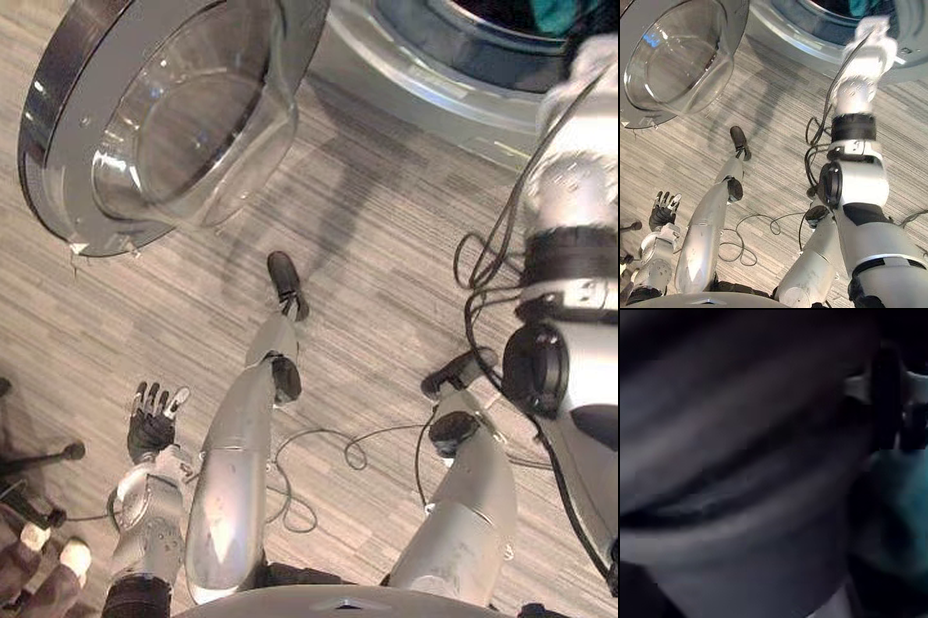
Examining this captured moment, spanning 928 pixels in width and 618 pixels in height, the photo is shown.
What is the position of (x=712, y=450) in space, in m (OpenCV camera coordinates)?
(-0.008, -0.002, 0.063)

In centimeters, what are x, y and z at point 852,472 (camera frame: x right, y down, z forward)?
(1.5, 0.1, 8.2)

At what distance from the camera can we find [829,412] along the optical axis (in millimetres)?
74

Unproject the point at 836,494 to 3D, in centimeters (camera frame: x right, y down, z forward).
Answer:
(1.2, 0.6, 8.0)

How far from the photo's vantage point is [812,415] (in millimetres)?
72

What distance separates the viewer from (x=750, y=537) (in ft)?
0.231

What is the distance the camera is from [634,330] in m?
0.057

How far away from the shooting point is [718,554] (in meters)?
0.071

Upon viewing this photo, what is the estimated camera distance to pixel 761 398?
65 millimetres

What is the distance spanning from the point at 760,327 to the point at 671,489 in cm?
2.5

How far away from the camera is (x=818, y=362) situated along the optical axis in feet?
0.226

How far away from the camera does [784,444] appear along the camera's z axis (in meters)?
0.069

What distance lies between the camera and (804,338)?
66 mm
